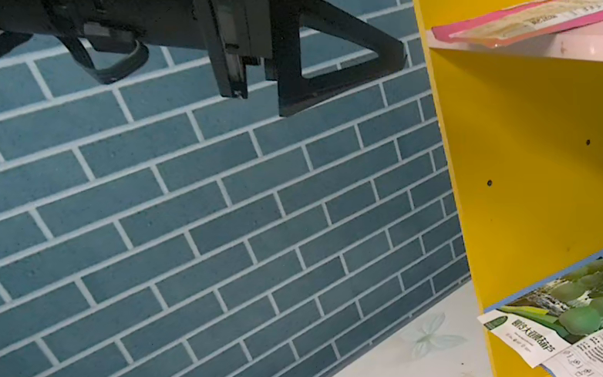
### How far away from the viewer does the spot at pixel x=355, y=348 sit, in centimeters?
around 89.1 centimeters

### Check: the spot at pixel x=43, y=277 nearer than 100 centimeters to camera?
yes

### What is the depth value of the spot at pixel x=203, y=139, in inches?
around 30.0 inches

